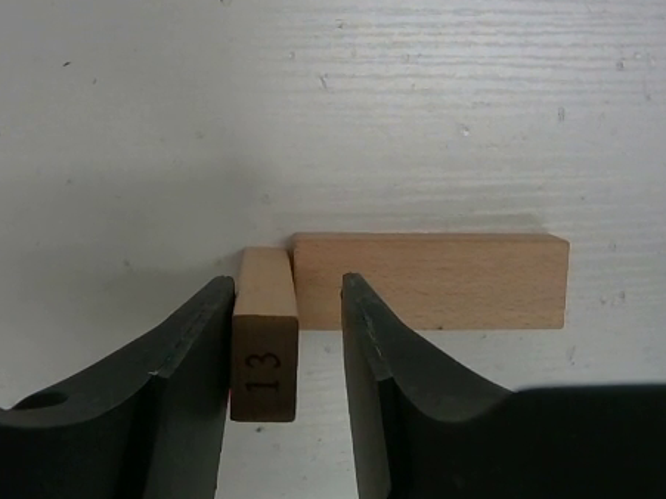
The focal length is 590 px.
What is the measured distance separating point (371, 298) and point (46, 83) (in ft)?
0.433

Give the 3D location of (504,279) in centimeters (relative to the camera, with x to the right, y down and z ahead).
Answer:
(5.5, 1.0, 19.3)

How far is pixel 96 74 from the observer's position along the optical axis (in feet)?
0.596

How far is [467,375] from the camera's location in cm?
8.5

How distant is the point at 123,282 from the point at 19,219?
4.0cm

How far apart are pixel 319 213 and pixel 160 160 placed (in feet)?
0.183

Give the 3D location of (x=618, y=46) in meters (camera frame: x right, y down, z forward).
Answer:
(0.096, -0.069, 0.196)

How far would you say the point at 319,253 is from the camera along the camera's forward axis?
18.7 cm

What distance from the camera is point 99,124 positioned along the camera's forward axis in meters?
0.185

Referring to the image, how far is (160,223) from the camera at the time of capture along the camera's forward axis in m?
0.193

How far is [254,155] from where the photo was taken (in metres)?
0.191

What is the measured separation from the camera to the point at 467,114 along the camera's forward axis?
0.195 m

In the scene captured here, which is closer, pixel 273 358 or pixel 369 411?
pixel 369 411

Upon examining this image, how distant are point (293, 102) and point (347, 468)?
13.1cm

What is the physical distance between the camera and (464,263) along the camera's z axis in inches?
7.51

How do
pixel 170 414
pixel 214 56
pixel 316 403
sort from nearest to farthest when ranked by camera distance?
pixel 170 414
pixel 214 56
pixel 316 403

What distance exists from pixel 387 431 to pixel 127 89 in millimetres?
157

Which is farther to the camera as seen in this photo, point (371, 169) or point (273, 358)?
point (371, 169)

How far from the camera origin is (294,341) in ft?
0.422

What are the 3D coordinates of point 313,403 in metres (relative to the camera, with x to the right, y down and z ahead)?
(-0.007, 0.054, 0.210)

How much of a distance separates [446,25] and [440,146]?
0.040 m

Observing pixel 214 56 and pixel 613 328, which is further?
pixel 613 328

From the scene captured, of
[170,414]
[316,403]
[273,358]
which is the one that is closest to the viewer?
[170,414]
